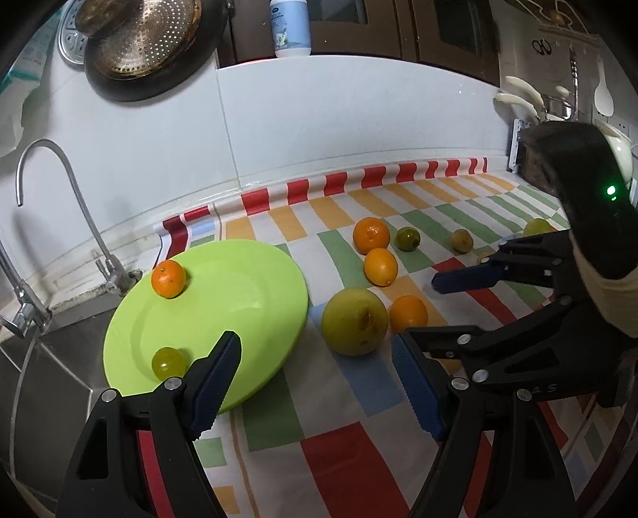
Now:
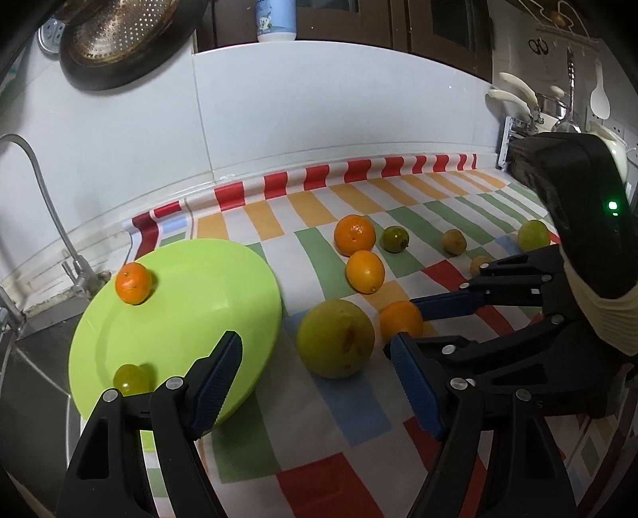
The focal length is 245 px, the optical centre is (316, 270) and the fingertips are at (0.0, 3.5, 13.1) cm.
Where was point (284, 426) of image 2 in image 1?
[309, 398]
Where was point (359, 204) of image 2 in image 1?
[375, 208]
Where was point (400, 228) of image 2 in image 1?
[412, 229]
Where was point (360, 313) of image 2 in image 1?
[376, 299]
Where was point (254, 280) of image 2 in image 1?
[282, 275]
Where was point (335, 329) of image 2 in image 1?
[353, 311]
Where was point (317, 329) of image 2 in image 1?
[337, 312]
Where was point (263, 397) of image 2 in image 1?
[290, 373]
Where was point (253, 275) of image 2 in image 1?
[280, 271]
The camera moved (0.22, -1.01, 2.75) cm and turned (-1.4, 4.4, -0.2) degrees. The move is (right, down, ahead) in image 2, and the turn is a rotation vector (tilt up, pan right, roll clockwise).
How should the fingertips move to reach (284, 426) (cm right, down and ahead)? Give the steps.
Match in image 1: (309, 398)
Lens distortion: too large to triangulate
Depth ≈ 12.6 cm
Right of the camera ≈ -1.9 cm
Down from the camera ≈ 9.4 cm
From the fingertips = (right, down, depth) - fingertips = (-1.9, 9.4, 12.6) - (0.0, 3.5, 13.1) = (-1.9, 5.9, -0.5) cm
If I closed now, would that point be between the fingertips? no
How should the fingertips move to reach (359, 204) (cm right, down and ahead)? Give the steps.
Match in image 1: (375, 208)
Lens distortion: small
Corrected for the turn = (375, 208) rotated by (1.4, -4.4, 0.2) degrees = (356, 203)
Parallax in x = 356 - 359 = -3 px, too small to triangulate
Depth ≈ 33.1 cm
Right of the camera ≈ 6.0 cm
Down from the camera ≈ -9.3 cm
From the fingertips = (right, down, depth) - fingertips = (6.0, -9.3, 33.1) - (0.0, 3.5, 13.1) = (6.0, -12.8, 20.0) cm
If I closed now, would that point be between the fingertips? no
